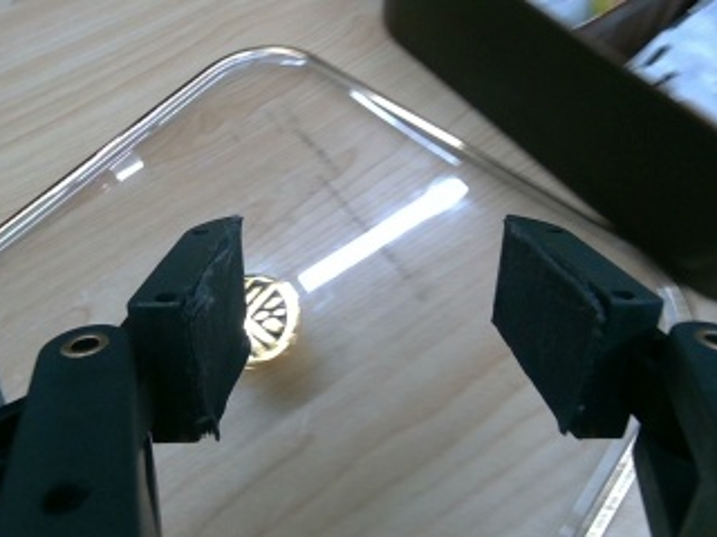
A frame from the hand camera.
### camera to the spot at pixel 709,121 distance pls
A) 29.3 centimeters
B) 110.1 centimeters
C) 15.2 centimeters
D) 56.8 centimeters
C)

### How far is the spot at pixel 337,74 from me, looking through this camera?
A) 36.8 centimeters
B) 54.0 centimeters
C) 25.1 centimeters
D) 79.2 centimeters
C)

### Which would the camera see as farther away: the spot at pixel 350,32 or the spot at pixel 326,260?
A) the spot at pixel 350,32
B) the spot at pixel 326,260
A)

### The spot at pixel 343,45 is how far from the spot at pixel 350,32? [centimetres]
1.1 centimeters

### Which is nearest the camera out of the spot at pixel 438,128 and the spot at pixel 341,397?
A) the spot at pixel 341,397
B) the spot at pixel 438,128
A)

